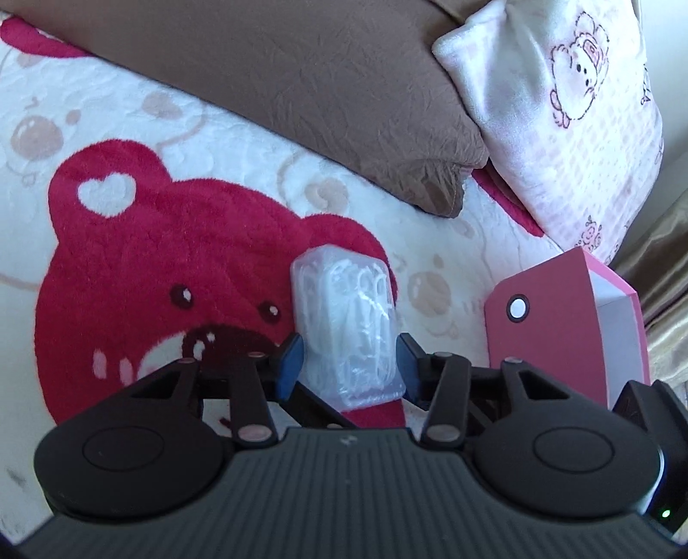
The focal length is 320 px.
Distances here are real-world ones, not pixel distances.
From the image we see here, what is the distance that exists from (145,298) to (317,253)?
9.4 cm

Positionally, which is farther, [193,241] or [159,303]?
[193,241]

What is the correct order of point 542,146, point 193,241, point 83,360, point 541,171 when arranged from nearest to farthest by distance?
point 83,360, point 193,241, point 542,146, point 541,171

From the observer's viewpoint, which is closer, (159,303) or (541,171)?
(159,303)

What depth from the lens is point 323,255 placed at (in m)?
0.164

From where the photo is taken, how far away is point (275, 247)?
193 millimetres

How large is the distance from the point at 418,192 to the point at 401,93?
88 mm

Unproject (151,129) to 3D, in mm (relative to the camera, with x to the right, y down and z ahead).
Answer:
(-129, -89, 169)

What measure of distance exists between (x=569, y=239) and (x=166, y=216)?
528 mm

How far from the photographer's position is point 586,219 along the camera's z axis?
40.4 cm

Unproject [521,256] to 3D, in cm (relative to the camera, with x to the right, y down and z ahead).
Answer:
(21.4, -1.1, 35.3)

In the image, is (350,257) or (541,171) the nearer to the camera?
(350,257)

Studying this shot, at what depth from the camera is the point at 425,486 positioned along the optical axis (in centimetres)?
4.5

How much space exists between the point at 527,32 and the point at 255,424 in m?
0.332

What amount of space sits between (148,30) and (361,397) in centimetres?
27.9

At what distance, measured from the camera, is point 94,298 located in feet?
0.409

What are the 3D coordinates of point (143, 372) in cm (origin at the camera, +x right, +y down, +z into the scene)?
(-9.8, 5.2, 12.7)

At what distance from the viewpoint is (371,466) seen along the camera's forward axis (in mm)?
51

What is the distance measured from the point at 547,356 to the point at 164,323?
0.860 ft

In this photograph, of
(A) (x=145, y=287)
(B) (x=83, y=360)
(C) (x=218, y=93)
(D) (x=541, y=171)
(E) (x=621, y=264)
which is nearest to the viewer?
(B) (x=83, y=360)

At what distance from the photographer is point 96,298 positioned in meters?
0.125

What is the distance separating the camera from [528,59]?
0.671 ft

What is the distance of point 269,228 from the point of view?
0.641ft
